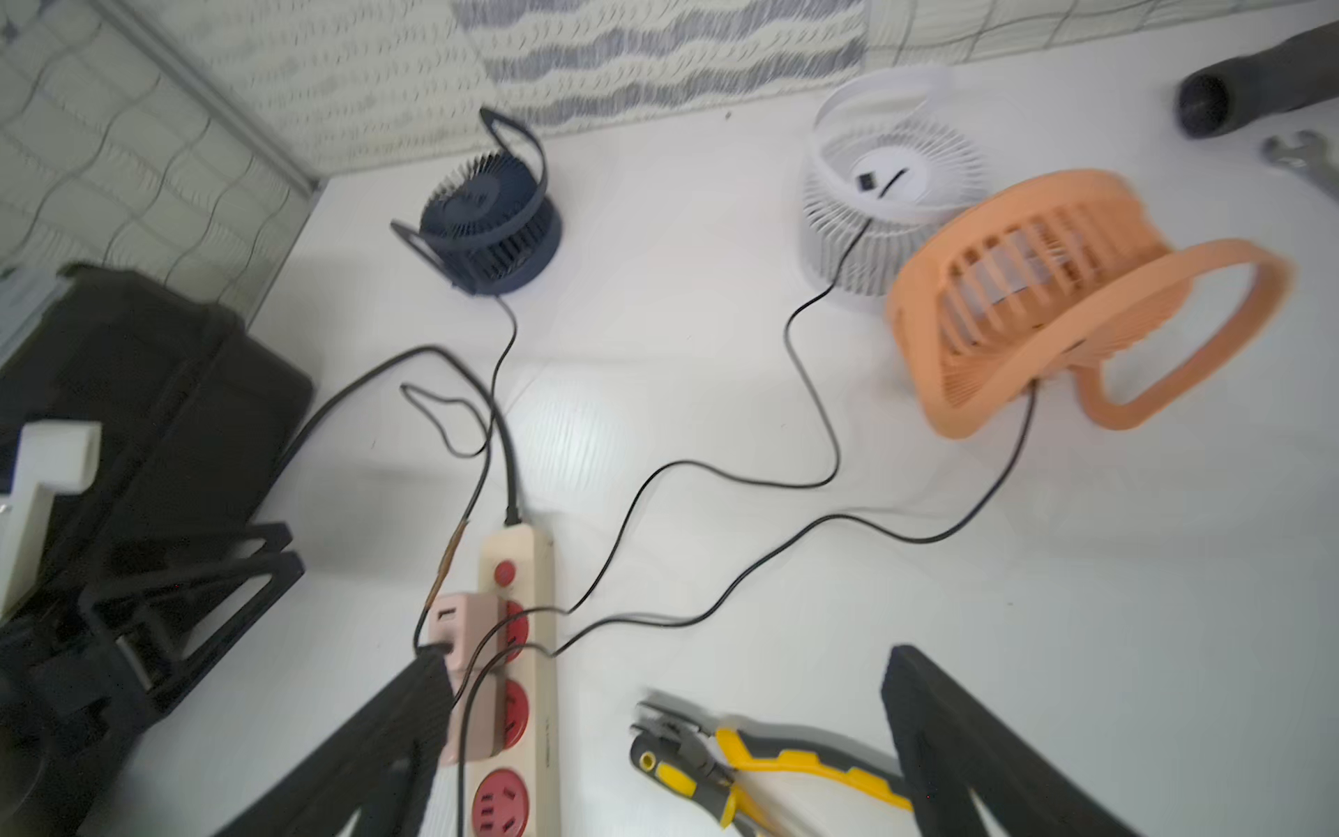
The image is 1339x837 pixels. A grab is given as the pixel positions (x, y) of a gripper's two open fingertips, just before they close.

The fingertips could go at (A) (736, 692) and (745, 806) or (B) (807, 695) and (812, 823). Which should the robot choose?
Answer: B

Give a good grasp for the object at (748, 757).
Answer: [[801, 796], [803, 716]]

